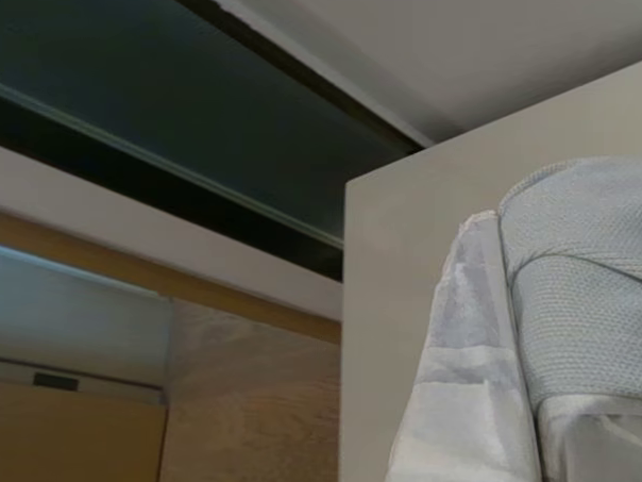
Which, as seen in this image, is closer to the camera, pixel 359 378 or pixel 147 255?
pixel 359 378

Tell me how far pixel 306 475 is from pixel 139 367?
689 mm

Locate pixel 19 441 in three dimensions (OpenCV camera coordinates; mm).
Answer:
(-678, 461, 1714)

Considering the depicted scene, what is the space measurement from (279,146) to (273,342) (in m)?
1.024

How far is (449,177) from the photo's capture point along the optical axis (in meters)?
0.631

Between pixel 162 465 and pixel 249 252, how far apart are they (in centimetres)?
114.2

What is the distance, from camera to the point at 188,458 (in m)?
1.802

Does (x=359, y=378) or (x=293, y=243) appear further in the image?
(x=293, y=243)

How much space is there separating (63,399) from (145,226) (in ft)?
3.685

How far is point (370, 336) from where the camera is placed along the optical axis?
620mm

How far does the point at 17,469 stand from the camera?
1.687 m

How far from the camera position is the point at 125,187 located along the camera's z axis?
2.485ft

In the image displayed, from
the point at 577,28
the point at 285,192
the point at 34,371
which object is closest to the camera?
the point at 577,28

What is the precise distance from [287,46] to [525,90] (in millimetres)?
205

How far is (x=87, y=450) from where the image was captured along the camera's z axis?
179.9 centimetres

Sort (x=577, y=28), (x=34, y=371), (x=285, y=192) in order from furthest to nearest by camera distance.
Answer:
1. (x=34, y=371)
2. (x=285, y=192)
3. (x=577, y=28)

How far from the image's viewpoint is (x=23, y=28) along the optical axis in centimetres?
61.3

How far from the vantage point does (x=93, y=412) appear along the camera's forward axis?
6.049 ft

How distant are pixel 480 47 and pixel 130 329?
1.645 meters

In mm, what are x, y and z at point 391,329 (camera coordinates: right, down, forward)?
(63, 77, 607)

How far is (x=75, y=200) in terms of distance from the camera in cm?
78.7

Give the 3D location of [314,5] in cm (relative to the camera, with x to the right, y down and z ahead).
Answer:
(-0.2, -16.4, 50.1)

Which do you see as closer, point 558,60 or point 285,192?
point 558,60
